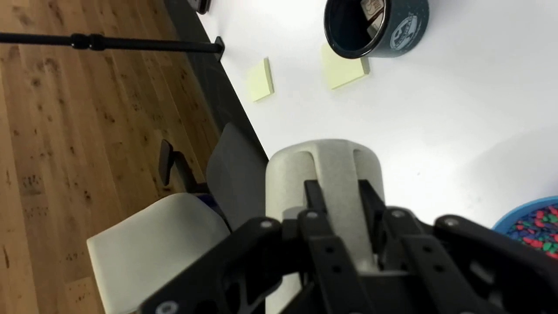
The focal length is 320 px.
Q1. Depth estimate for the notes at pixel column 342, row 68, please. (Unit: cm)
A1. 52.1 cm.

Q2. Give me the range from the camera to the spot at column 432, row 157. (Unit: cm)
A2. 43.1 cm.

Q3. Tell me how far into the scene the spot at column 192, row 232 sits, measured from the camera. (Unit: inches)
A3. 58.9 in.

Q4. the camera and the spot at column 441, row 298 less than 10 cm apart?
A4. Yes.

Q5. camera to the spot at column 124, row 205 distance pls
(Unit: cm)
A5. 208.5 cm.

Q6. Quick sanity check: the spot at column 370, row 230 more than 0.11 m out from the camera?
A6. Yes.

